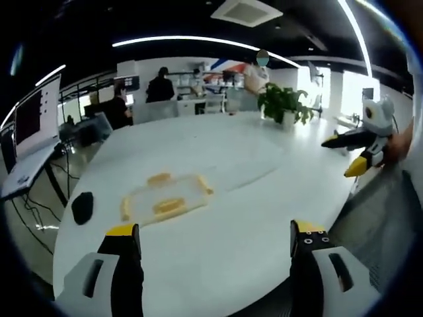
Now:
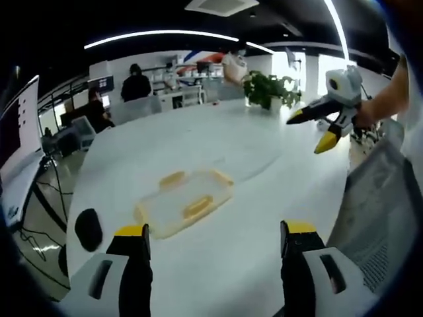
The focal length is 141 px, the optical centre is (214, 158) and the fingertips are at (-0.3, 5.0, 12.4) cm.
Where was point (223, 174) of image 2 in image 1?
[204, 182]
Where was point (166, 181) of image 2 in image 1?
[153, 179]
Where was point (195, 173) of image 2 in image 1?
[181, 176]
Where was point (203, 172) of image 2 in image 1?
[188, 176]
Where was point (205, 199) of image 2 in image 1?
[176, 200]
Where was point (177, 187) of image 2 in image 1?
[162, 187]
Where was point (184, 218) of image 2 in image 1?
[155, 213]
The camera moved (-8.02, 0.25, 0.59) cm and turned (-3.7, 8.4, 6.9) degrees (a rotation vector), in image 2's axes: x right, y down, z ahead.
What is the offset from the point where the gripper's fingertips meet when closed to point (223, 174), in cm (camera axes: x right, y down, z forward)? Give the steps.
Same point in image 1: (204, 182)
Lens distortion: small
Corrected for the turn = (204, 182) rotated by (3.7, -8.4, -6.9) degrees = (186, 175)
Parallax in x = 186 - 223 = -37 px
Pixels from centre = 186 - 214 = -28 px
Depth = (focal length * move right - pixels from centre * move ahead) / parallax = (141 * (-8.02) - (-28) * 0.59) / (-37) = (-1130.82 - (-16.52)) / (-37) = -1114.3 / (-37) = 30.1 cm
Right of the camera ≈ 1.7 cm
Down from the camera ≈ 3.4 cm
Offset = (right, down, depth) - fingertips = (1.7, 3.4, 30.1) - (-0.3, 5.0, 12.4) = (2.0, -1.6, 17.7) cm
Between the fingers? no
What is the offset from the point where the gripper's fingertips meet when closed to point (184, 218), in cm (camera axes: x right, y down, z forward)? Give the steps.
Same point in image 1: (155, 213)
Lens distortion: too large to triangulate
Depth by eye ≈ 20.8 cm
Right of the camera ≈ -4.9 cm
Down from the camera ≈ 9.5 cm
Offset = (right, down, depth) - fingertips = (-4.9, 9.5, 20.8) - (-0.3, 5.0, 12.4) = (-4.6, 4.5, 8.4) cm
Between the fingers? no
